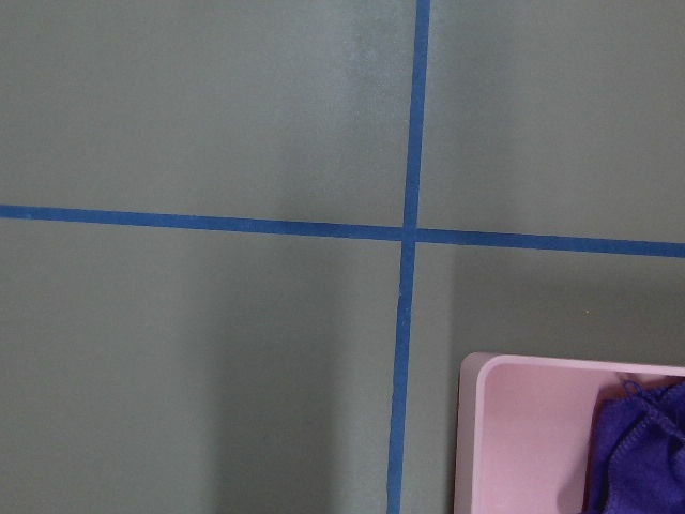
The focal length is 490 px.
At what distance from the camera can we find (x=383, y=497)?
34.5 centimetres

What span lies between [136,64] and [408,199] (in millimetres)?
234

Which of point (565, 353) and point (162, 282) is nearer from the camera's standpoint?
point (565, 353)

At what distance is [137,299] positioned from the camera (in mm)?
368

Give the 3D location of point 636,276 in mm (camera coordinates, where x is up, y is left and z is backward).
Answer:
(-15, -205, -346)

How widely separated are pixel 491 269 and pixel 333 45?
0.204 m

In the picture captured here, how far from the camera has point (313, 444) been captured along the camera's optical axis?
0.351 metres

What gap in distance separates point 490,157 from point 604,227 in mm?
93

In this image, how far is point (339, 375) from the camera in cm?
35.4

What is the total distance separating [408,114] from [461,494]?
0.845 ft

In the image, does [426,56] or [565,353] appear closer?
[565,353]

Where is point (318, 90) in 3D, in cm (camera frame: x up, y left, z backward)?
(12.4, 1.9, -37.1)

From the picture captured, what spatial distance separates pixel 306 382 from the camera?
1.164ft

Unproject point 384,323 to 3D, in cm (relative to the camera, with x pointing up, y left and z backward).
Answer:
(-4.9, -2.9, -35.5)

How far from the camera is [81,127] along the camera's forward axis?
0.381 m

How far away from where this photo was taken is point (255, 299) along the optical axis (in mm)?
362

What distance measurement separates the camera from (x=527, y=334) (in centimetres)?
34.7

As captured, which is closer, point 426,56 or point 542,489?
point 542,489

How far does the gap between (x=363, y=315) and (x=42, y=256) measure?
0.247 metres

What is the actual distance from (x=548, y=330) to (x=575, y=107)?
162mm

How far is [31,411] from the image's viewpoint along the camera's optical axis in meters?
0.366
